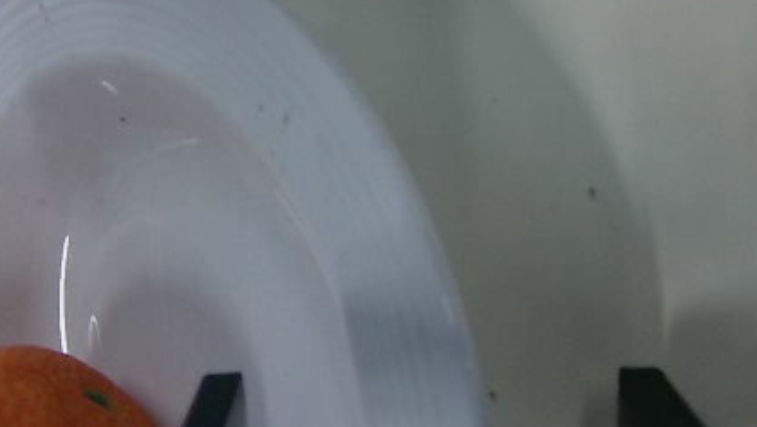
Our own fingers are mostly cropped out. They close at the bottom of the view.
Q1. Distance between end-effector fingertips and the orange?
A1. about 97 mm

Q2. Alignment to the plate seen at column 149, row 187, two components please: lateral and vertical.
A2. 72 mm left, 30 mm up

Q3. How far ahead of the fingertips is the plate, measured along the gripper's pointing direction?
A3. about 71 mm

